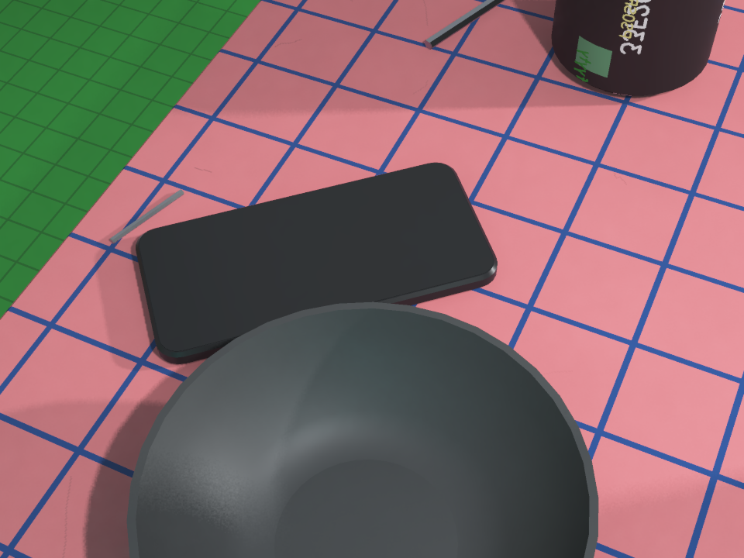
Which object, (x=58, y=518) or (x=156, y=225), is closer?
(x=58, y=518)

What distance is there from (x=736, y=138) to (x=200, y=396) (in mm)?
289

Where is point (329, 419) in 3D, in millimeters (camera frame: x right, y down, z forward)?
(-16, 54, 424)

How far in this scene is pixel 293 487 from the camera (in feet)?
1.356

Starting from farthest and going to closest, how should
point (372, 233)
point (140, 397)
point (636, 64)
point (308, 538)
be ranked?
point (636, 64)
point (372, 233)
point (140, 397)
point (308, 538)

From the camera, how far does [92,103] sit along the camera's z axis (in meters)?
1.746

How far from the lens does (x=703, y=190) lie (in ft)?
1.654

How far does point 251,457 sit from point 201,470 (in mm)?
22

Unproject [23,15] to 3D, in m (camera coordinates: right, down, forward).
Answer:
(-0.598, -0.452, 1.884)

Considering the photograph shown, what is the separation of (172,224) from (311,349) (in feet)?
0.361

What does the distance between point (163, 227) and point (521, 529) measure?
209mm

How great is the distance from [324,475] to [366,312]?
0.064 meters

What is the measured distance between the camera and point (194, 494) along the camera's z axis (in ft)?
1.289

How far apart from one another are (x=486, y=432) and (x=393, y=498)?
43 millimetres

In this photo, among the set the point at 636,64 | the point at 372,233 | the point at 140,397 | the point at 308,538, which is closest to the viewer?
the point at 308,538

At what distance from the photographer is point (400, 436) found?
0.423 meters

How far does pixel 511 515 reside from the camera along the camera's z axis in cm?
39.4

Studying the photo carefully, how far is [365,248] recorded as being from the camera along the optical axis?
0.478 metres

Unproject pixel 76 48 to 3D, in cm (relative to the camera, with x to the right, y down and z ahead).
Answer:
(-49.3, -38.4, 182.8)

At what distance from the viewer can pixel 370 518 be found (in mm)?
405

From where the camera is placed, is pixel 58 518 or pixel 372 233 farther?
pixel 372 233

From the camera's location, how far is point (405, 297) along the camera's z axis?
46.2 centimetres

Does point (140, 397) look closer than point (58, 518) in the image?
No
